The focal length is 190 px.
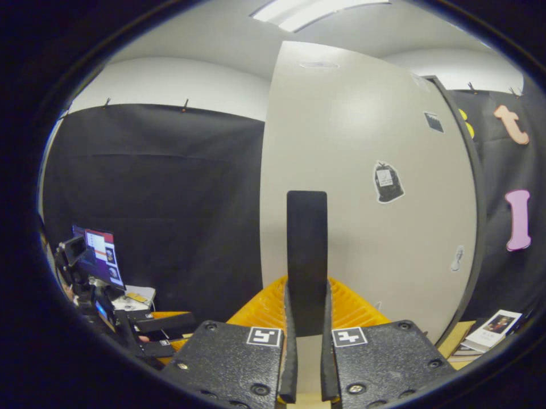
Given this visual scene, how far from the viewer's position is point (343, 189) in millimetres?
160

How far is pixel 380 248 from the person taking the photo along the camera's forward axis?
14.9cm

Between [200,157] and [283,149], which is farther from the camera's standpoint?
[200,157]

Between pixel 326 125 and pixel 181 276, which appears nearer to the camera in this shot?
pixel 326 125

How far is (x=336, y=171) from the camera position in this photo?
0.163m

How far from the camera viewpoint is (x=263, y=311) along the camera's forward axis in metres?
0.086

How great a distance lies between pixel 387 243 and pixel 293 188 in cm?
11.1

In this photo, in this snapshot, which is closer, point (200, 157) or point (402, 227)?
point (402, 227)

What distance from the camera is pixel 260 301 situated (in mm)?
98

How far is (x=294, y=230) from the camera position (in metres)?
0.123

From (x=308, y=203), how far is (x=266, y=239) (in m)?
0.061

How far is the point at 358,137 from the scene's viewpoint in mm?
166

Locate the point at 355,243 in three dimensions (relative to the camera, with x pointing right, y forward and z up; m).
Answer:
(0.075, 0.152, -0.042)

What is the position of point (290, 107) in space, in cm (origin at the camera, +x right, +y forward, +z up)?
(1.4, 17.7, 12.3)

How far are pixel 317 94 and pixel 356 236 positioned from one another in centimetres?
18.9

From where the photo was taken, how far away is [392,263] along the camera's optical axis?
0.477 ft

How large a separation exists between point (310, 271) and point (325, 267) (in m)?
0.011

